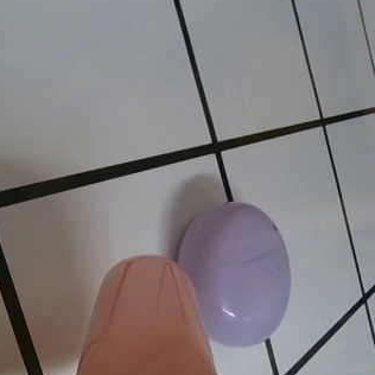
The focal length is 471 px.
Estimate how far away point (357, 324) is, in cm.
25.1
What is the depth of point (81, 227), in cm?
13.3
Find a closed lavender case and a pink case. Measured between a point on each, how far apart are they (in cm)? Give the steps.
Closed lavender case: at (236, 273), depth: about 14.8 cm
Pink case: at (147, 370), depth: about 6.2 cm
Offset across the image: about 3.0 cm
Depth offset = 14.8 - 6.2 = 8.6 cm
Total distance = sqrt(offset across the image^2 + depth offset^2) = sqrt(3.0^2 + 8.6^2) = 9.1 cm
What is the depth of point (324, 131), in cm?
25.1
